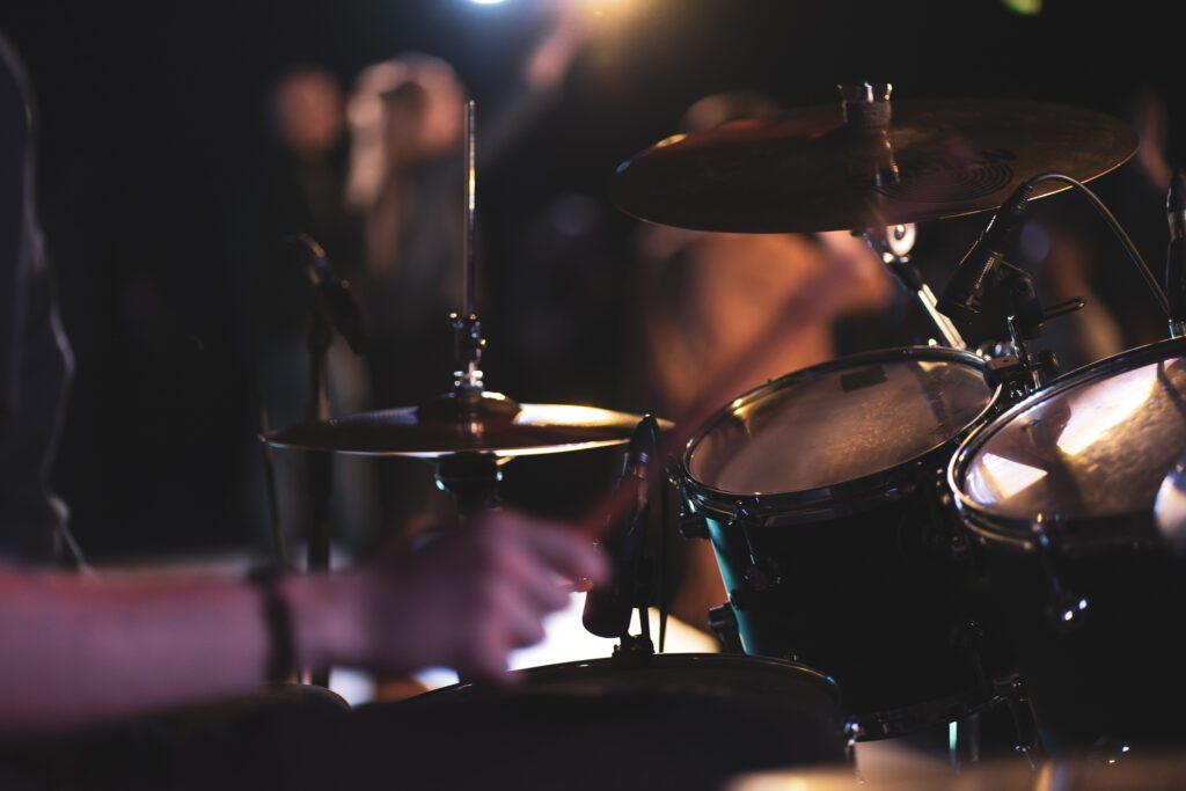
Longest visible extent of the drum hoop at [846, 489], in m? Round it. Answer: The estimated length of the drum hoop at [846, 489] is 0.3 metres.
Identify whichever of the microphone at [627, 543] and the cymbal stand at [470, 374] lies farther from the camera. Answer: Between the microphone at [627, 543] and the cymbal stand at [470, 374], the greater distance from the camera belongs to the cymbal stand.
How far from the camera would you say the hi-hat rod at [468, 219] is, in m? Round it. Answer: The picture puts the hi-hat rod at [468, 219] at a depth of 1.6 metres.
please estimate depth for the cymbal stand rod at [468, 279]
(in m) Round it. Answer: The cymbal stand rod at [468, 279] lies at roughly 1.6 metres from the camera.
